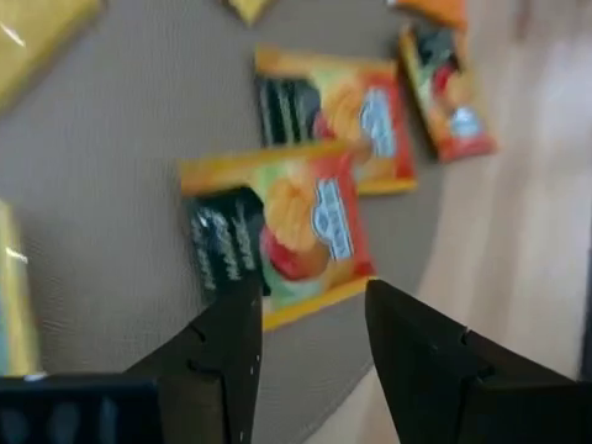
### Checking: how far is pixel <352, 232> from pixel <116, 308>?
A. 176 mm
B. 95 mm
B

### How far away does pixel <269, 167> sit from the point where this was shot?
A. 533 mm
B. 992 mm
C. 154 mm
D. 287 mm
C

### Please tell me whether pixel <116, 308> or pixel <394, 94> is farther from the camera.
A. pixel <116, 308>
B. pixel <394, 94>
B

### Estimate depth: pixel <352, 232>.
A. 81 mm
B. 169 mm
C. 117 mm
B

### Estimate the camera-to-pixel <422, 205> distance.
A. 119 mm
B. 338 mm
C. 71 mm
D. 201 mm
D

